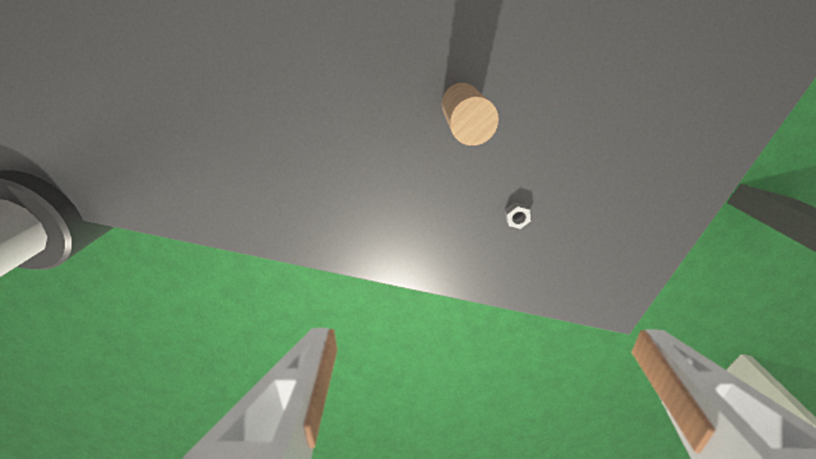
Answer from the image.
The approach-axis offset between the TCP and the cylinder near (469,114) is sixteen centimetres.
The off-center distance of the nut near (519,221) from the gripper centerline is seven centimetres right.
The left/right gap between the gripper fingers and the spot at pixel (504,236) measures six centimetres right.
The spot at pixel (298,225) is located twenty-seven centimetres from the end effector's fingertips.
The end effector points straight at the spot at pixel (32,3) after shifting twenty-eight centimetres left and nine centimetres up.
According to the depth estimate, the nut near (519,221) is thirty-three centimetres from the camera.
